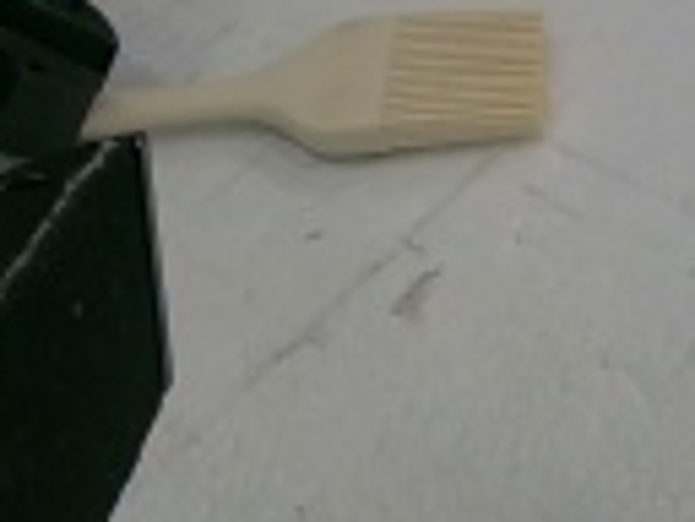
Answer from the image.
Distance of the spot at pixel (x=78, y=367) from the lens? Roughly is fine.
Roughly 9 cm.
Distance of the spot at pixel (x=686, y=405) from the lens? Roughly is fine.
Roughly 17 cm.
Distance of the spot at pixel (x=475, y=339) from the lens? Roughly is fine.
Roughly 18 cm.
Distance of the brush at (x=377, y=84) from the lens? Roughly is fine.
Roughly 22 cm.
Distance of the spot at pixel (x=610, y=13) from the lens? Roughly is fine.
Roughly 23 cm.
